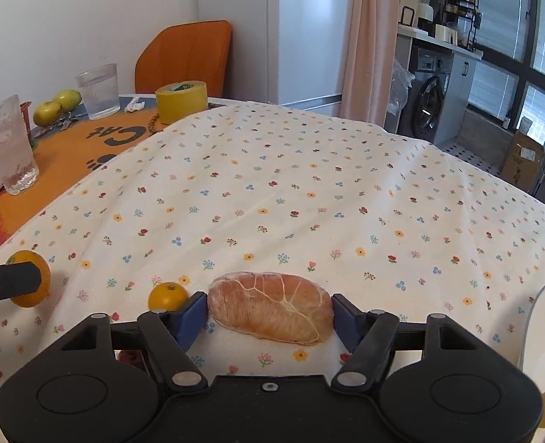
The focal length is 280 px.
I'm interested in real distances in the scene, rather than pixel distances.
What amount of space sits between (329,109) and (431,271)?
0.96 meters

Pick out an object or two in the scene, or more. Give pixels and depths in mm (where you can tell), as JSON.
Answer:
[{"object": "peeled pinkish citrus segment", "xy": [273, 308], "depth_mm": 127}, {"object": "orange chair", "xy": [187, 54], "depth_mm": 874}, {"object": "small orange", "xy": [168, 296], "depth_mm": 141}, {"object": "white plate", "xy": [542, 321]}]

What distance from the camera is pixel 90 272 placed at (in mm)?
165

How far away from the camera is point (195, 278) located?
0.575ft

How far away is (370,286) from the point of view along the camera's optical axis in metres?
0.17

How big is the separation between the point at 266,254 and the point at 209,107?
1.065 feet

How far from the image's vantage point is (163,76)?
94.3 centimetres

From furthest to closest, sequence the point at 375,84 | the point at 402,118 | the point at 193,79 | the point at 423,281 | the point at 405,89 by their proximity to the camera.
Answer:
the point at 402,118, the point at 405,89, the point at 375,84, the point at 193,79, the point at 423,281

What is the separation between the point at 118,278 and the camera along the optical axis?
17.2 cm

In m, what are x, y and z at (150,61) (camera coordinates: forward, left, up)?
(0.919, 0.489, 0.649)

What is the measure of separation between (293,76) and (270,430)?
0.94 m

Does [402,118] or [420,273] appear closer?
[420,273]

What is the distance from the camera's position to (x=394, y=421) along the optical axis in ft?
0.13

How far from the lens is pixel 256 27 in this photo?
2.409ft

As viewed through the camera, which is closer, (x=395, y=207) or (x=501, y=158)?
(x=395, y=207)

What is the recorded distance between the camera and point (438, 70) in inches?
50.73

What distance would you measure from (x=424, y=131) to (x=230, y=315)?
1.85 metres

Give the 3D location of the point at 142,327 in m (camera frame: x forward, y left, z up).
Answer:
(0.078, 0.042, -0.034)
